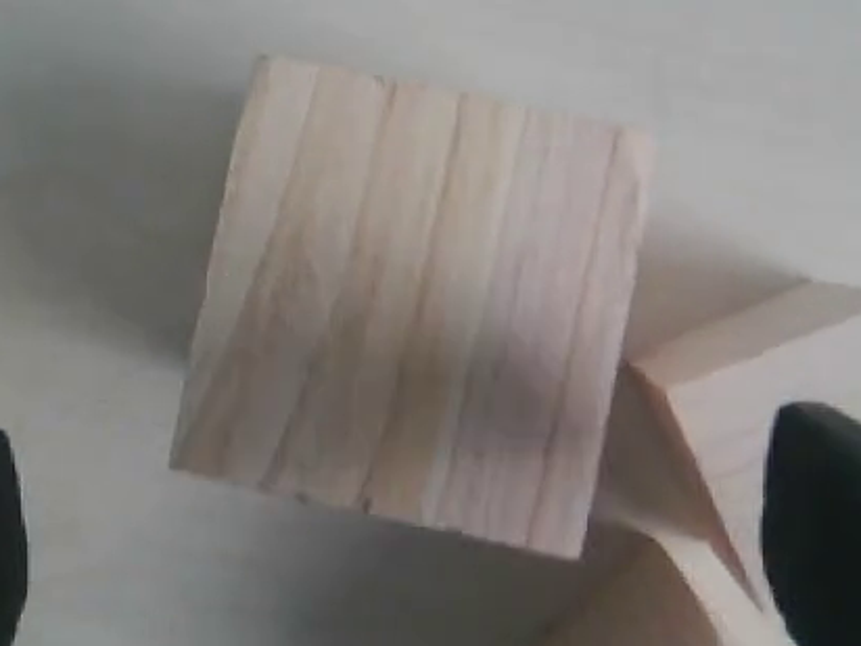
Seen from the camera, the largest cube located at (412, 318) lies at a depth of 0.14 metres.
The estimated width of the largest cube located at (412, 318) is 0.06 metres.
